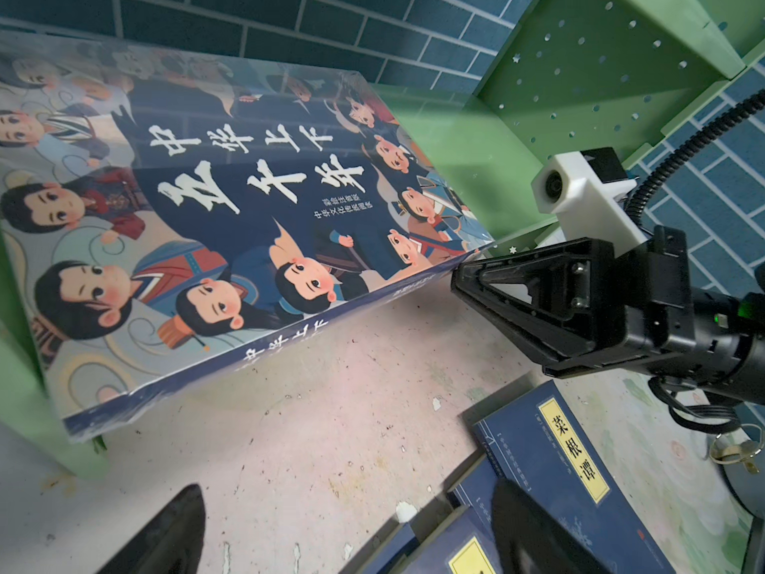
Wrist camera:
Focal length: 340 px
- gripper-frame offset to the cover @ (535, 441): 19 centimeters right; 17 centimeters down; 17 centimeters forward
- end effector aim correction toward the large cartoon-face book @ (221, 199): 5 centimeters left; 6 centimeters up
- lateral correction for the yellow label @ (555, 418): right
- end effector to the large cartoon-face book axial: 10 centimeters
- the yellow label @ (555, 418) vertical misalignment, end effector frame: 17 centimeters down
